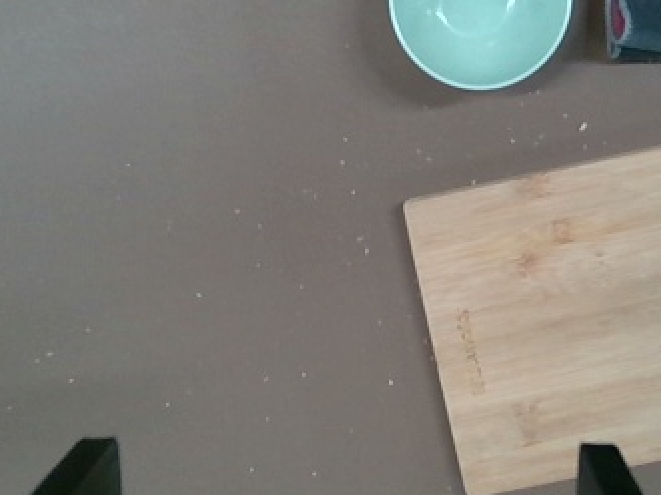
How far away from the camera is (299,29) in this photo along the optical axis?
0.554 metres

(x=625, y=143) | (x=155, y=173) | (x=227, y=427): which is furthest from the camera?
(x=227, y=427)

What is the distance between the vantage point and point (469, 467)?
60.4 centimetres

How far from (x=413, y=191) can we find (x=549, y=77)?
0.427 feet

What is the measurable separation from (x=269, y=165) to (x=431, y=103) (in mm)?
128

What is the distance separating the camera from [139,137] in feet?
1.913

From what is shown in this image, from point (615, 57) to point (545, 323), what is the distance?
0.202 m

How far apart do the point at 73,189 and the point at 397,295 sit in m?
0.255

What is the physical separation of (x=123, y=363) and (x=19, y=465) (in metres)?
0.121

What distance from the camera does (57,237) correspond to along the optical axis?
1.989ft

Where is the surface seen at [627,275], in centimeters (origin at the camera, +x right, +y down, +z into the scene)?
(22.0, 2.1, 55.8)

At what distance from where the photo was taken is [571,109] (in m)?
0.547

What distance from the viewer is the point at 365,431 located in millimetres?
618

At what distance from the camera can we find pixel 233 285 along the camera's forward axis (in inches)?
23.70

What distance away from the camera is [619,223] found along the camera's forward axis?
55.0 centimetres

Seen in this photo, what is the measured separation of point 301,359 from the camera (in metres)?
0.610

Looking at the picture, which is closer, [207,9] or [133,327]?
[207,9]

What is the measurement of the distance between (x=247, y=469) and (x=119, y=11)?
1.192 feet

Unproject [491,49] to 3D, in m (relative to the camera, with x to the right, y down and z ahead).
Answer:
(0.113, -0.139, 0.526)

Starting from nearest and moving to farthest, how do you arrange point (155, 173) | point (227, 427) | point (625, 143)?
point (625, 143)
point (155, 173)
point (227, 427)

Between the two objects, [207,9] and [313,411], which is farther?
[313,411]

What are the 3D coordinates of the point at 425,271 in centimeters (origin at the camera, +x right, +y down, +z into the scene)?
(7.1, 1.7, 57.4)

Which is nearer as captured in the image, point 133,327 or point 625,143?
point 625,143
